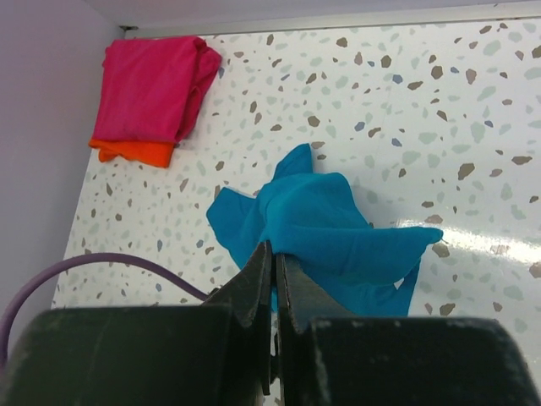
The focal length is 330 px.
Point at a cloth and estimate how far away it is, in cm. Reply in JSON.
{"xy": [156, 84], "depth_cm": 58.1}
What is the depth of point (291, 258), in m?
0.123
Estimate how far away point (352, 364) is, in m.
0.030
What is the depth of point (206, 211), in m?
0.560
